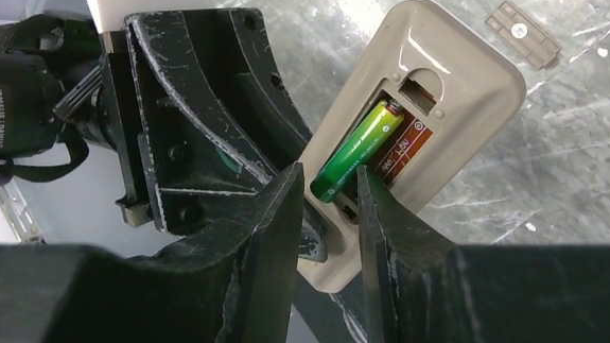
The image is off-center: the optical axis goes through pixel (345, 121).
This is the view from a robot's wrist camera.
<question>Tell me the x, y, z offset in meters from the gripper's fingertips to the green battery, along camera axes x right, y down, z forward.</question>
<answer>(0.010, -0.010, -0.006)</answer>
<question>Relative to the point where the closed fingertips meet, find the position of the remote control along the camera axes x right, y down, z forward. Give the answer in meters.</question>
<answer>(0.040, -0.026, -0.030)</answer>
